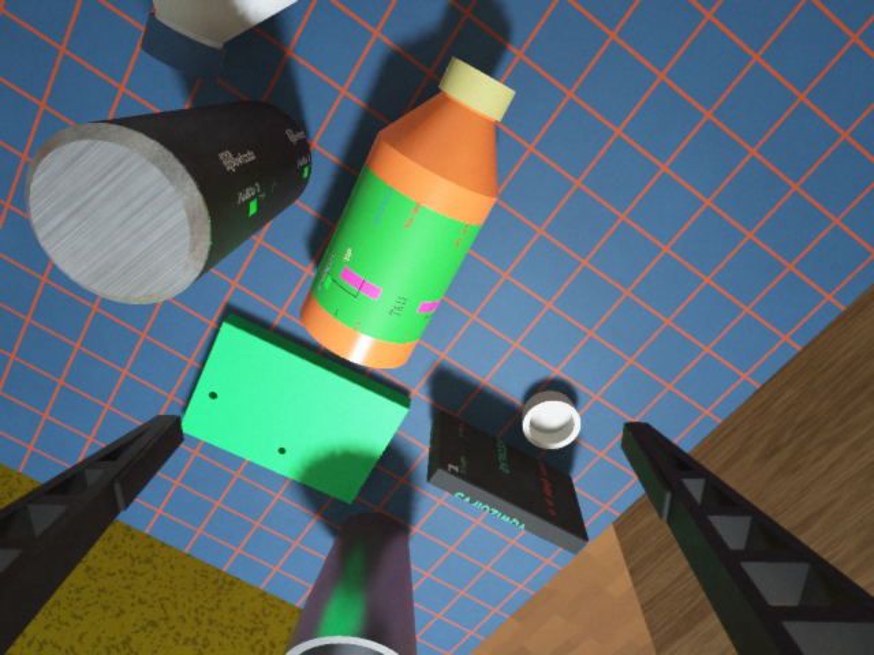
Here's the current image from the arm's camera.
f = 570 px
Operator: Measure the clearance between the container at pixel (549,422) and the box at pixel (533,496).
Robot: 1.5 cm
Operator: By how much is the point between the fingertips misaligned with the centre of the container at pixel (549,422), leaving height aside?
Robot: 13.8 cm
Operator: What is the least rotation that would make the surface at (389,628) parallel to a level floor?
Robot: 83°
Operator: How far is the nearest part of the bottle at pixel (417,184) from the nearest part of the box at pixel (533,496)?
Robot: 5.3 cm
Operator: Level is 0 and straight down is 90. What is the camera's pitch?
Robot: 65°
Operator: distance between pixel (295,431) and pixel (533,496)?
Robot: 14.2 cm
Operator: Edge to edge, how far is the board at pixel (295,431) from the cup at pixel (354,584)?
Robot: 1.6 cm
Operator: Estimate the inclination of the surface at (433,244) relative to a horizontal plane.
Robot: 24°
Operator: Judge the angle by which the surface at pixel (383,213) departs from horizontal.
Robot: 26°
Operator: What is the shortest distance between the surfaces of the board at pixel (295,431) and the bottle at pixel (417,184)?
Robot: 3.9 cm
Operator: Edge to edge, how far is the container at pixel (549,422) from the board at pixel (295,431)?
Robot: 6.6 cm
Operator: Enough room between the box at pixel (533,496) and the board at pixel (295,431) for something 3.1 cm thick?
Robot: no
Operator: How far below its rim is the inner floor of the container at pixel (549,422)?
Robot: 1.0 cm
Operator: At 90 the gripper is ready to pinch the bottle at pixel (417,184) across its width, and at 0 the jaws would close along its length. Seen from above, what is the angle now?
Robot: 63°
